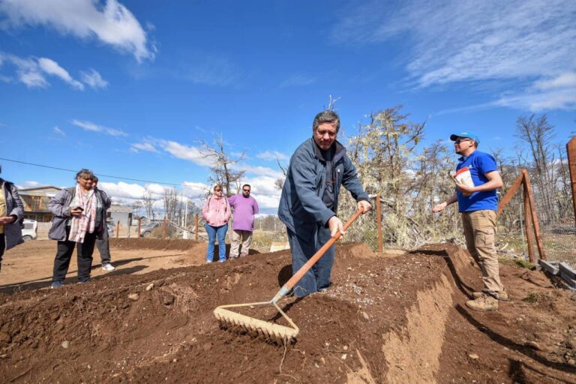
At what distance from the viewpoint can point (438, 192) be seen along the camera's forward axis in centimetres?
1058

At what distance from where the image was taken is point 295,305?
2301 mm

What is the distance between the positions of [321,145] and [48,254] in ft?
39.3

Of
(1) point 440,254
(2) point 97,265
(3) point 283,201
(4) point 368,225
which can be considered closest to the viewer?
(3) point 283,201

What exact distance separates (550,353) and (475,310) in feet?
3.25

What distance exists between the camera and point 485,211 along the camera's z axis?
335cm

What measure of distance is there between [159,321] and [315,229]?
6.52 feet

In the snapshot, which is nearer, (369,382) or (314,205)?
(369,382)

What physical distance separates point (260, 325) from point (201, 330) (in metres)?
0.99

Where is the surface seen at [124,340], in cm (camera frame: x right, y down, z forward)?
(-158, 143, 280)

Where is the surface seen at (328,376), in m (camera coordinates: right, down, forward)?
(0.21, 0.98, 1.55)

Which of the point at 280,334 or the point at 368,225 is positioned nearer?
the point at 280,334

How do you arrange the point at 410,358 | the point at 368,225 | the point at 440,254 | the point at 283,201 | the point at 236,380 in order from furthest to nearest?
1. the point at 368,225
2. the point at 440,254
3. the point at 283,201
4. the point at 410,358
5. the point at 236,380

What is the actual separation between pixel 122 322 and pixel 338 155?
273 centimetres

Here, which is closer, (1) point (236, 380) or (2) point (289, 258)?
(1) point (236, 380)

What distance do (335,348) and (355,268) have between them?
3.15m

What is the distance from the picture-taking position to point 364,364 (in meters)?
1.71

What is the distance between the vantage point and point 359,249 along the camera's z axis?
6543 millimetres

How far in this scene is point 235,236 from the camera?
6.56 metres

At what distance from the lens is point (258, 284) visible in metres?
4.38

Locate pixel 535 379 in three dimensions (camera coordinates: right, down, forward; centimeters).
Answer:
(171, 129, 201)

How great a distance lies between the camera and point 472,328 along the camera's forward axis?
2.93m

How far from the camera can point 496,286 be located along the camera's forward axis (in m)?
3.35
